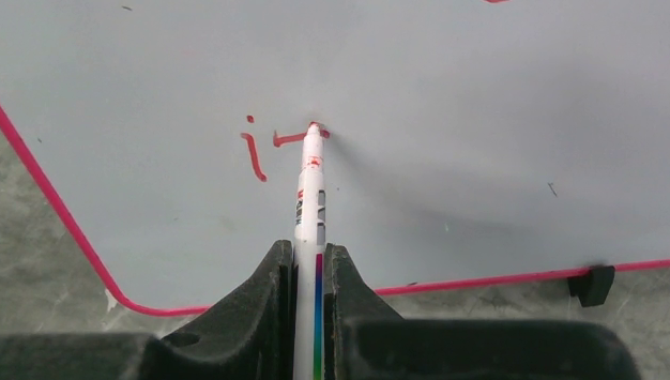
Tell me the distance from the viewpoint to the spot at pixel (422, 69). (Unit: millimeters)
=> 179mm
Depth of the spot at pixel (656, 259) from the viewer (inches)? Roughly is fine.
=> 10in
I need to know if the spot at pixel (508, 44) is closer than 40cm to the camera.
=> yep
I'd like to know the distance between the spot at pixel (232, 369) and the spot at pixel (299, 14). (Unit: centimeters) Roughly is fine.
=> 13cm
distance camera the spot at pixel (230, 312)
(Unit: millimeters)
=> 93mm
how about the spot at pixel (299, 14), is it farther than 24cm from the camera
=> nope
